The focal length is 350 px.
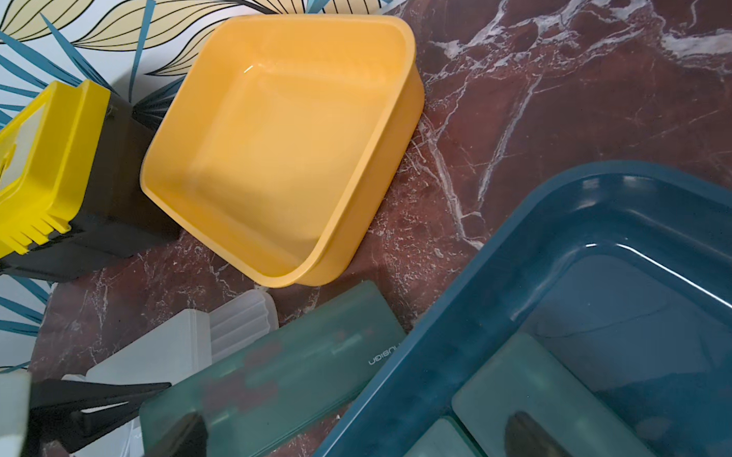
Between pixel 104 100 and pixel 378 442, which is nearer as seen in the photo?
pixel 378 442

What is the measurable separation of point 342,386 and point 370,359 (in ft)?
0.088

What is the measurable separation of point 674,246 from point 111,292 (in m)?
0.678

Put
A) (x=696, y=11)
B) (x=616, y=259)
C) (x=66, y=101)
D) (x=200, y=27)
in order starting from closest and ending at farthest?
(x=616, y=259), (x=696, y=11), (x=66, y=101), (x=200, y=27)

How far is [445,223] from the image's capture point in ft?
1.008

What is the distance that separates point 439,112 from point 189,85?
0.350 meters

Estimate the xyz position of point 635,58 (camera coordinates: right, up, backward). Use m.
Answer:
(0.204, 0.121, -0.275)

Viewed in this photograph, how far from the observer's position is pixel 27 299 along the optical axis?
672 mm

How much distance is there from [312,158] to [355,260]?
0.438 ft

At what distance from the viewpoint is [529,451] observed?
0.083 meters

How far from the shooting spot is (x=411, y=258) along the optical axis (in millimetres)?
312

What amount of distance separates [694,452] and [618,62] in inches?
9.79

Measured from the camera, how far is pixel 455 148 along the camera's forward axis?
1.065ft

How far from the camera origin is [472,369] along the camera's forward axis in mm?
257

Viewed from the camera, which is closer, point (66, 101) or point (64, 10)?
point (66, 101)

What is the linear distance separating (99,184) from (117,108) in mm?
103

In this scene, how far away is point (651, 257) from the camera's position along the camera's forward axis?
0.225 metres

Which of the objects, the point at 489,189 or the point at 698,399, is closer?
the point at 698,399

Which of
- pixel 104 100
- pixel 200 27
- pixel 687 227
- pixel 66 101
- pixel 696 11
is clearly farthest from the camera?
pixel 200 27

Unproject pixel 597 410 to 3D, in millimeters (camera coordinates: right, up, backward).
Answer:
(127, -93, -196)

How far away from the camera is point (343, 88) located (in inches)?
16.17

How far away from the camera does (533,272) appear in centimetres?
24.9

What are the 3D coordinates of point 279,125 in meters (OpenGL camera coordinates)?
(-0.113, 0.125, -0.451)
